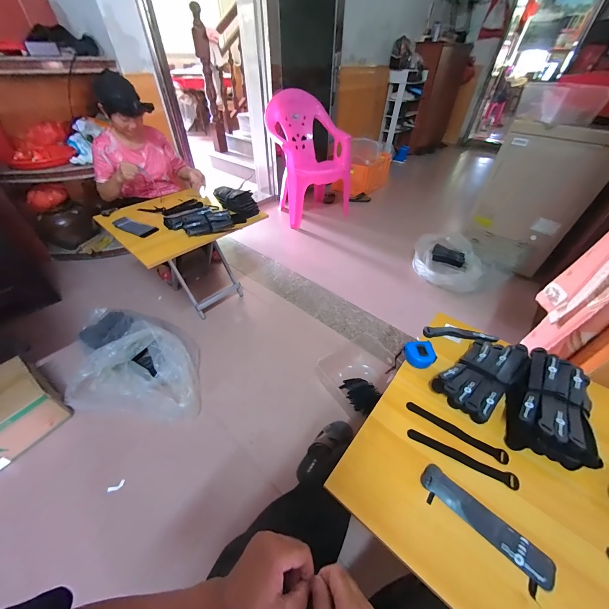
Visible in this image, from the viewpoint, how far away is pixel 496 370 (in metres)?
0.586

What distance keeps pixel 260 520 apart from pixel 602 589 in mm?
563

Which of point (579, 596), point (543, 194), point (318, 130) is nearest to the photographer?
point (579, 596)

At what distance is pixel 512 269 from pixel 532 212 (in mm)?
383

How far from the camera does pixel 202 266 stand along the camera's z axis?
1.688 meters

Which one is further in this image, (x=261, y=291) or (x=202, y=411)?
(x=261, y=291)

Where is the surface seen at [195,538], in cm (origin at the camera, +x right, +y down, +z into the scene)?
(-35.7, 76.2, 84.3)

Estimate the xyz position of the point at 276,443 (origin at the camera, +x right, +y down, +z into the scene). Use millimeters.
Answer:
(-111, 548, 1018)

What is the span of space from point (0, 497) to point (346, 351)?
138.1 centimetres

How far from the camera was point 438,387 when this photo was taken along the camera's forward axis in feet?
1.966

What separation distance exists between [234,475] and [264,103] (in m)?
2.545

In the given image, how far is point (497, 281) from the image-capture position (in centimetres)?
178.9

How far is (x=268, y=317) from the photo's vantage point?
1547 mm

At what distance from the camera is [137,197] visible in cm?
147.5

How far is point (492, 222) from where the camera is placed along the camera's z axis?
1672 mm

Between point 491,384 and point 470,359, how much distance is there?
84 millimetres

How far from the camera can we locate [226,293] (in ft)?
4.929

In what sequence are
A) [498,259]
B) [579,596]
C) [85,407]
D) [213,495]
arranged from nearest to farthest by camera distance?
[579,596]
[213,495]
[85,407]
[498,259]

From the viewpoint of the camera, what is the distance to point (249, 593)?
1.000 feet

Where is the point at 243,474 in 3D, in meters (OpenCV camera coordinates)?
(-0.223, 0.624, 0.948)

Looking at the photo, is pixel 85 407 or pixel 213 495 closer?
pixel 213 495

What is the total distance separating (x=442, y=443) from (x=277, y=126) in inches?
93.67

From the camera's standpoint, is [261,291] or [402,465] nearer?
[402,465]
